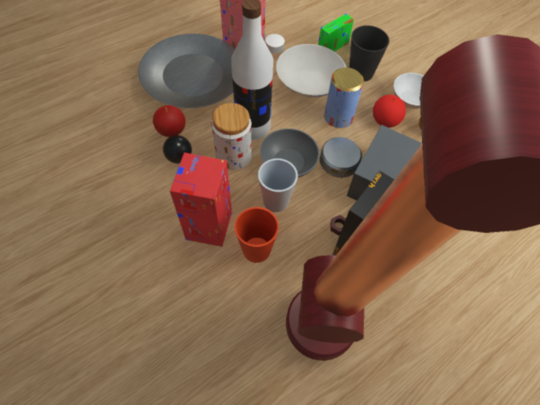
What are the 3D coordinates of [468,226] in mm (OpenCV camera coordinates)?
(142, 17, 307)

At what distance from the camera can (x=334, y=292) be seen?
1.760 ft

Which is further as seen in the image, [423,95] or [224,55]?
[224,55]

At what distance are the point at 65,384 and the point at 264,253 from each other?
0.366 m

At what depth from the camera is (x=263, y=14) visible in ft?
3.363

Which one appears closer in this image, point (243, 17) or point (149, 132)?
point (243, 17)

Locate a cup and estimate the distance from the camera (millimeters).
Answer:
(277,180), 854 millimeters

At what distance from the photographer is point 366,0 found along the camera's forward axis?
3.932 ft

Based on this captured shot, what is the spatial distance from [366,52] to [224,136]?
0.387m

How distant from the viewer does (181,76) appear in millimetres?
1026

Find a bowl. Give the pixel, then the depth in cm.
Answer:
(308, 69), 105.2 cm

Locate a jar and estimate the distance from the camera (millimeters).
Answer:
(232, 135), 810 millimeters

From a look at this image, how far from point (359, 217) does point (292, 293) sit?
205 mm

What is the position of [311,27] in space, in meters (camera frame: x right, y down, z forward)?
(0.107, -0.451, 1.134)

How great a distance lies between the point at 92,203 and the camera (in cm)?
86.1

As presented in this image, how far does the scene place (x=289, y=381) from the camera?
708 millimetres

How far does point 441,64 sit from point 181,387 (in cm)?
61.3

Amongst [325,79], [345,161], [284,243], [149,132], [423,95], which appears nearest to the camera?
[423,95]

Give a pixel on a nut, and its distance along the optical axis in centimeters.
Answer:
(335,220), 83.8 centimeters

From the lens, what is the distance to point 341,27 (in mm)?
1035

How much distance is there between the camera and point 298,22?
3.748 feet
